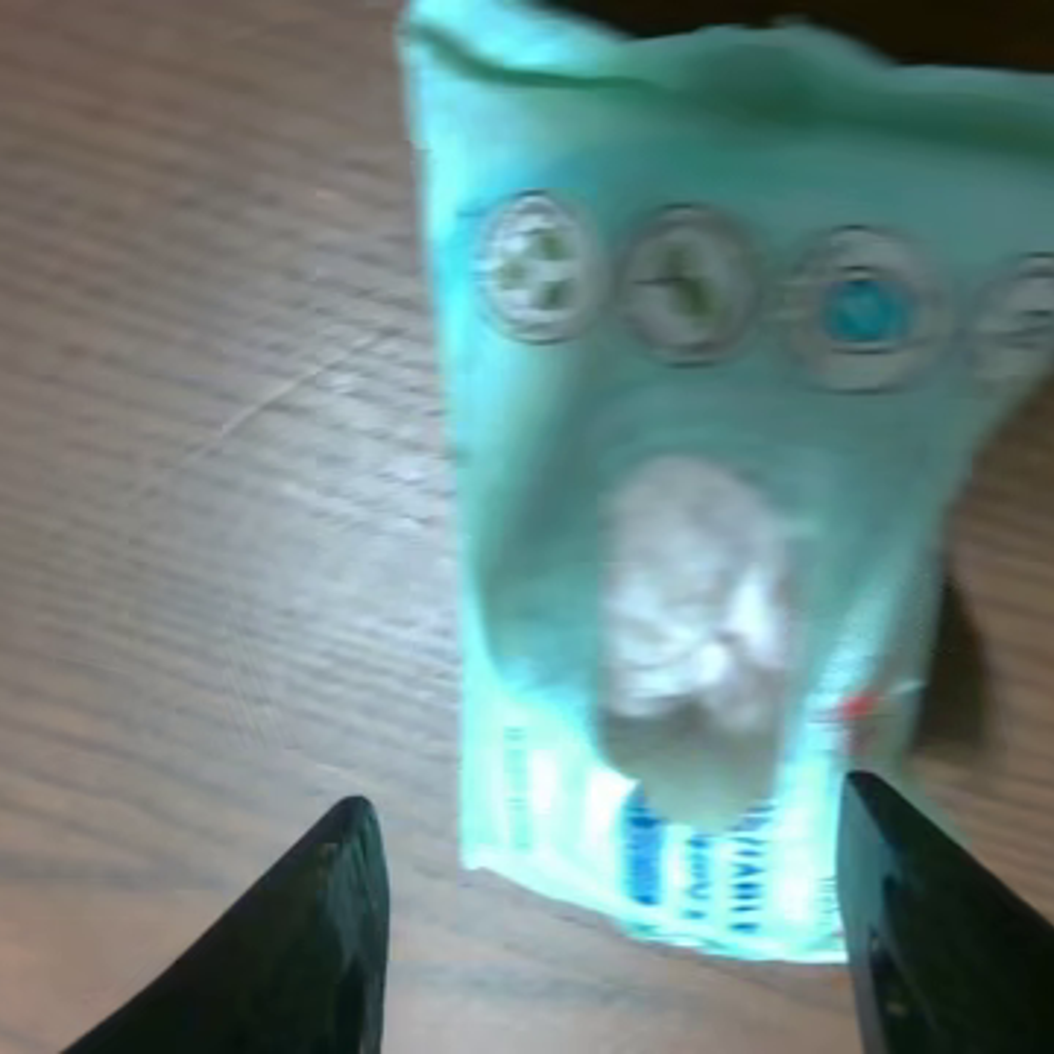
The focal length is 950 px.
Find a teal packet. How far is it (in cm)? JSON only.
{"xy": [789, 244], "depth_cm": 9.1}
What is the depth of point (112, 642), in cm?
15.5
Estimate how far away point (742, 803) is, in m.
0.114
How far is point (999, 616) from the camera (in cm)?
13.3
